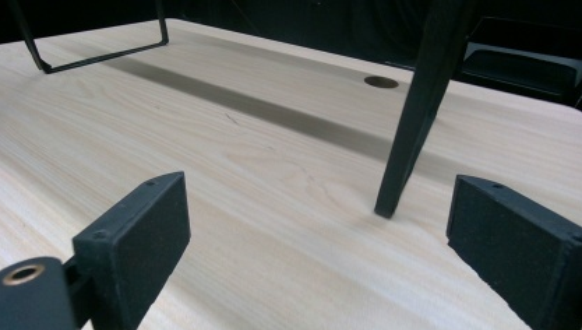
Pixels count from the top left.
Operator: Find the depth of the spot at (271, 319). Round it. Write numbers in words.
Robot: Six inches
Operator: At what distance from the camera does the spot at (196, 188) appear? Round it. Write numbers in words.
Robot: Nine inches
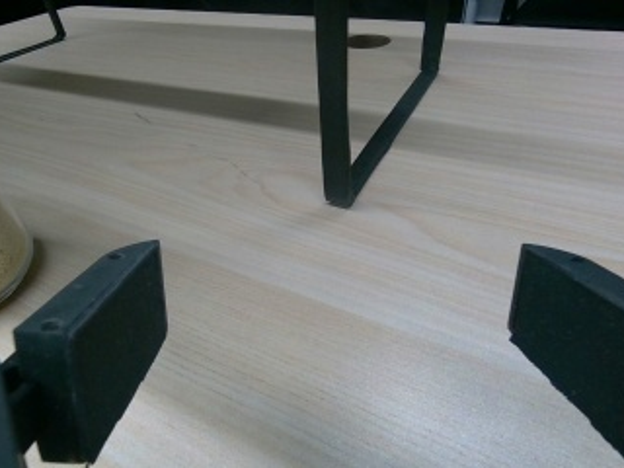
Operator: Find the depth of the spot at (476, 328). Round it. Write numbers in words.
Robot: Six inches
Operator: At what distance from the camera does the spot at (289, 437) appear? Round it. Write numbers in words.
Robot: Five inches
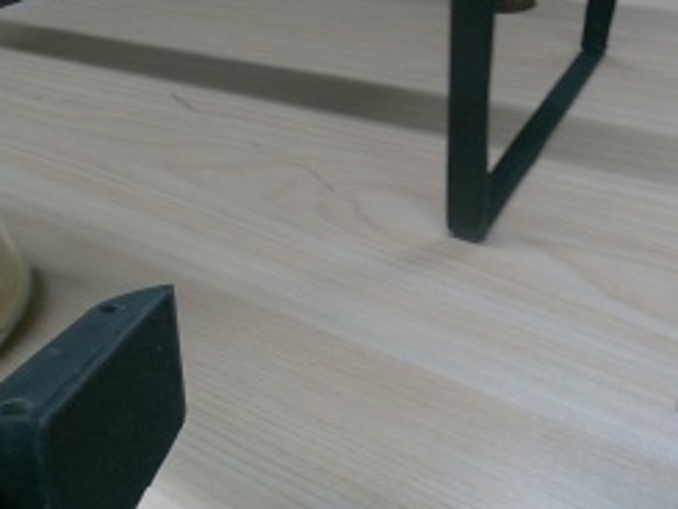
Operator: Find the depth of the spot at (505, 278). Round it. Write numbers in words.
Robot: Seven inches
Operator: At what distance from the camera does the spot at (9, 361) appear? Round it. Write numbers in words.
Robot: Seven inches
